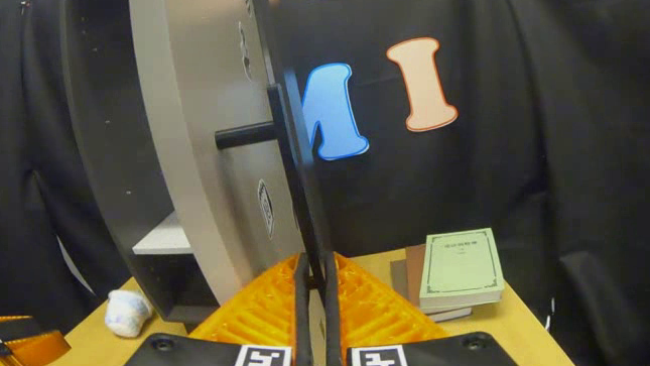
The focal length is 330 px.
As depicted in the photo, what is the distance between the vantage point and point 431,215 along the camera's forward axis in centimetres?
104.6

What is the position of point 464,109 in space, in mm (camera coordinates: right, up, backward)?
(454, 253, -947)

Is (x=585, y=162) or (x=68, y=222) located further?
(x=68, y=222)

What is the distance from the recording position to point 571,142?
0.701 metres

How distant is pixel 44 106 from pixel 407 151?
121.1 centimetres

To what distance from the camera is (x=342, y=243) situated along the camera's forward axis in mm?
1036

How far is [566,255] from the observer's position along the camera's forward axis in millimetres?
797

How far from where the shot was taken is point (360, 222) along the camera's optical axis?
1.018m

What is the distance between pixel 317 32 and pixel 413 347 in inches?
37.02

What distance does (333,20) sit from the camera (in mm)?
836

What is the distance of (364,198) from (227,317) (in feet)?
3.017

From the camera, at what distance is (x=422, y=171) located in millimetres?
994

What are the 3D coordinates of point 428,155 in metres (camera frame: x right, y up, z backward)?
(0.330, 0.089, -0.981)

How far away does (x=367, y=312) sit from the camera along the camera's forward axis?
3.57 inches

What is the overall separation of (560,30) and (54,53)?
1567 millimetres

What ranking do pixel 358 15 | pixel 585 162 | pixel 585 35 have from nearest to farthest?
1. pixel 585 35
2. pixel 585 162
3. pixel 358 15

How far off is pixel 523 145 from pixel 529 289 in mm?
632

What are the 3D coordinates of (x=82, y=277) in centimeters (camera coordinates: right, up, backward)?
(-90.4, -47.4, -92.9)

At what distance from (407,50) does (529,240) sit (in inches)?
33.25

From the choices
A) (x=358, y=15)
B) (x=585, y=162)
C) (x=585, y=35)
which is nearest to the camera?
(x=585, y=35)

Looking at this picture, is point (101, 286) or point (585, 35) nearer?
point (585, 35)

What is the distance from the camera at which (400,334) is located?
0.256 ft

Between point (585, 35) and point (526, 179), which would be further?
point (526, 179)
